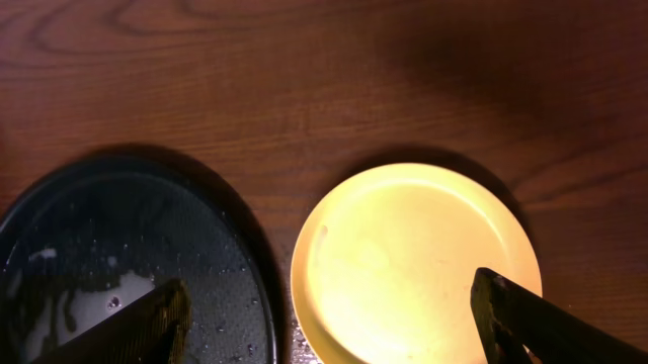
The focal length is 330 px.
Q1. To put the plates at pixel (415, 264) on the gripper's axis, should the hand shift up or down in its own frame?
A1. Down.

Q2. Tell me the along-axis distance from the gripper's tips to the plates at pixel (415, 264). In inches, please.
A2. 5.9 inches.

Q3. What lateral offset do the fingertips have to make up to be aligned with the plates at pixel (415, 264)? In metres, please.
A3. 0.078 metres to the right.

